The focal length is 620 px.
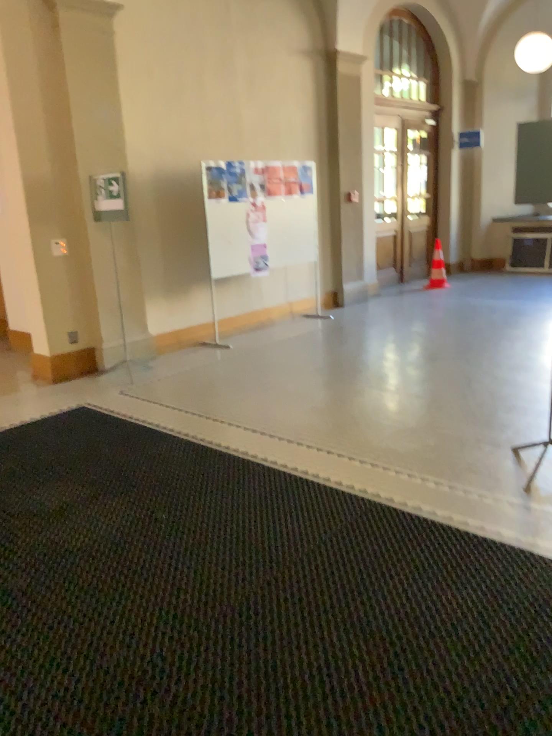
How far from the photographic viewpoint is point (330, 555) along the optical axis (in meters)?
2.67

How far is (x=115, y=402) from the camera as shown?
4.94 m

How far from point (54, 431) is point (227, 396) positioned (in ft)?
4.30

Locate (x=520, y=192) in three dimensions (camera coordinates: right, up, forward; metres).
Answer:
(1.26, 0.86, 3.15)

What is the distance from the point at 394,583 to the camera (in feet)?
8.04

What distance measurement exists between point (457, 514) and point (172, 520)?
137cm

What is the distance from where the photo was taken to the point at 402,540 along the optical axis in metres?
2.75

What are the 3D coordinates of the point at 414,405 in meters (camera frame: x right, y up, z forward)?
(1.01, -0.33, 4.46)

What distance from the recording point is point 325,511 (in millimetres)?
3039

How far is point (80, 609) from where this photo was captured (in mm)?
2400

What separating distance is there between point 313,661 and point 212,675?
34 centimetres

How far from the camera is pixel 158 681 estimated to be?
79.7 inches

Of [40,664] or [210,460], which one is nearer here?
[40,664]

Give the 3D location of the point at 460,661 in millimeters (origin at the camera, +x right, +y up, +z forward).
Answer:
(610, -993, 2029)

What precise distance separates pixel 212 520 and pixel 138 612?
0.69 metres

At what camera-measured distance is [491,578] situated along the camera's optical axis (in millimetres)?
2453

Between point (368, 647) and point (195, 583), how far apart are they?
0.76 meters

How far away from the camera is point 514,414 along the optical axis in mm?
4148

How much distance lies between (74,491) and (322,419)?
1717 millimetres
